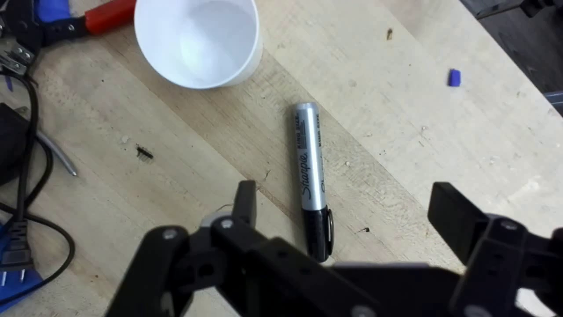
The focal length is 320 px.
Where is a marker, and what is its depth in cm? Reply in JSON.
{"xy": [317, 214], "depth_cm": 27.2}
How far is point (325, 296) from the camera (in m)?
0.07
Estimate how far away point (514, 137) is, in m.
0.28
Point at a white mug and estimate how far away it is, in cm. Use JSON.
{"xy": [198, 34], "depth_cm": 25.7}
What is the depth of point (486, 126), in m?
0.28
